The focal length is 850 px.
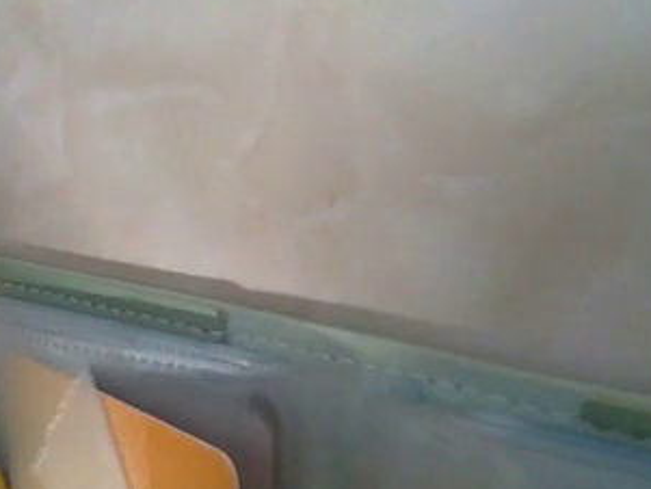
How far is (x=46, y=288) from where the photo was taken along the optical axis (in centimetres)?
12.4

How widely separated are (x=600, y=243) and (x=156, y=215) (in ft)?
0.183

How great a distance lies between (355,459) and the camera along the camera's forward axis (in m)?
0.091

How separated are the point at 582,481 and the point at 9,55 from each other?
0.095m

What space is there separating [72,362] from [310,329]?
39 millimetres

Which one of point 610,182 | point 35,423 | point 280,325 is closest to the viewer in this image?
point 610,182

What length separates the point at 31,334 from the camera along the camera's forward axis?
12.3 cm

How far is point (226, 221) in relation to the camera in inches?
4.08

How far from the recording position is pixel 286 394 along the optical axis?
96 millimetres

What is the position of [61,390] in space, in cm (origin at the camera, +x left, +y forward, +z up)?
(3.8, 11.7, -2.1)

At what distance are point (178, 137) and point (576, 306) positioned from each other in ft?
0.170

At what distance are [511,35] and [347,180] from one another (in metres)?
0.022

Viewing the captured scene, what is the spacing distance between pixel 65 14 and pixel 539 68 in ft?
0.214

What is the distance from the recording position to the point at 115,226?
0.377 ft

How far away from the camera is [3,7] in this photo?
4.78 inches

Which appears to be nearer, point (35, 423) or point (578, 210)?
point (578, 210)

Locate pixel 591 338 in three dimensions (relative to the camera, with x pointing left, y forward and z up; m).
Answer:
(-0.024, 0.081, -0.009)

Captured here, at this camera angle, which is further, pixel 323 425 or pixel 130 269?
pixel 130 269

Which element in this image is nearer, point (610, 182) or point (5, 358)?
point (610, 182)

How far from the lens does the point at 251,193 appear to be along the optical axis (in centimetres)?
10.1

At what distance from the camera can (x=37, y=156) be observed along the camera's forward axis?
12.2cm

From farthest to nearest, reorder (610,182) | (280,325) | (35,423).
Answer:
(35,423) → (280,325) → (610,182)

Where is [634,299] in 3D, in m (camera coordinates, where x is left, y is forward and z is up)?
(-0.027, 0.078, -0.005)
